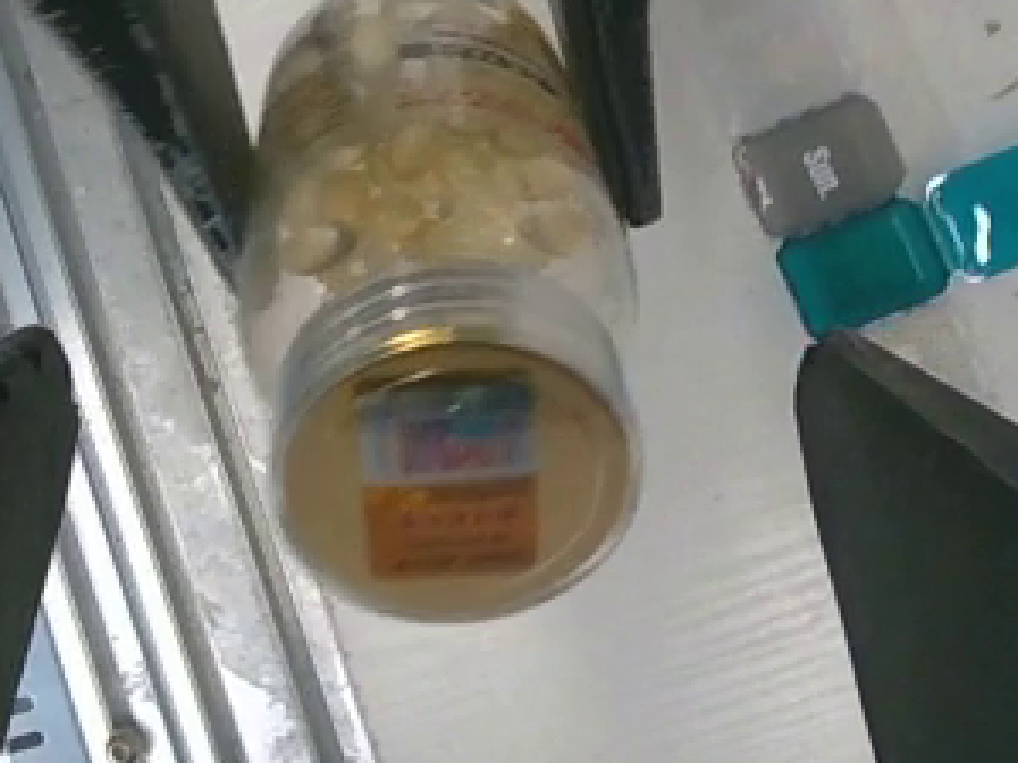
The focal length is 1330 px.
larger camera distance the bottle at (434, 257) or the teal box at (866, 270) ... teal box
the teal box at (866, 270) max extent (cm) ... 3.8
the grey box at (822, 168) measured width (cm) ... 3.9
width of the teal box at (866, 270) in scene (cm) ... 2.5
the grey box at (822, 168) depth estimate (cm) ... 34.6
